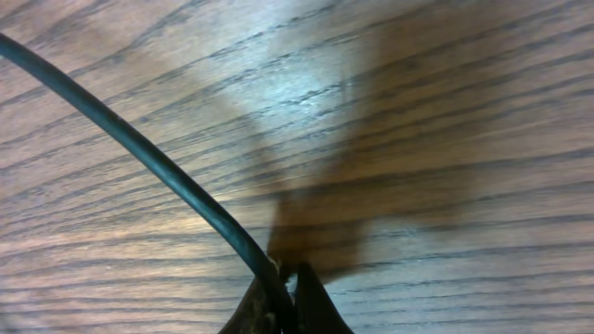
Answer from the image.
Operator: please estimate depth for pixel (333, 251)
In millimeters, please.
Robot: 93 mm
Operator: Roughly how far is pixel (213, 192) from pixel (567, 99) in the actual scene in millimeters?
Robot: 93 mm
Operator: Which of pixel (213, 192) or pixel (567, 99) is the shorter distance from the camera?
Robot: pixel (567, 99)
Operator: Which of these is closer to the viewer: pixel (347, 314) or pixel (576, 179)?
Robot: pixel (576, 179)
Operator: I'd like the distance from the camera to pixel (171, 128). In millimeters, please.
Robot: 87 mm
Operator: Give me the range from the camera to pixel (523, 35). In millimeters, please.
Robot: 64 mm
